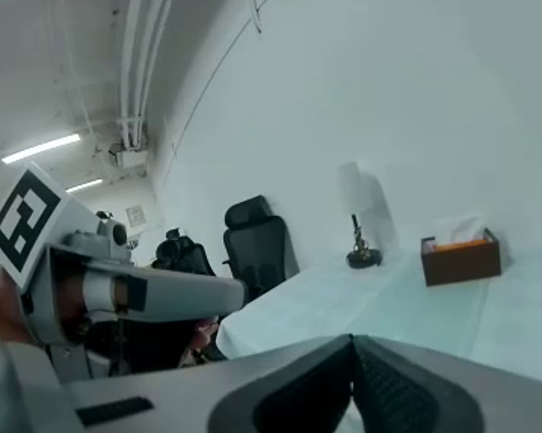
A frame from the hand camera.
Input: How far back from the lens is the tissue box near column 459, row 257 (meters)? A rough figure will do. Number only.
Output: 0.42
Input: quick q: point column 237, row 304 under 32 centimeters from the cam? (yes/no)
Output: yes
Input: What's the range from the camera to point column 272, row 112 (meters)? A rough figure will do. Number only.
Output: 1.20
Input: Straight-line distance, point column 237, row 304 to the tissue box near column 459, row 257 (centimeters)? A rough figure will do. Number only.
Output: 54
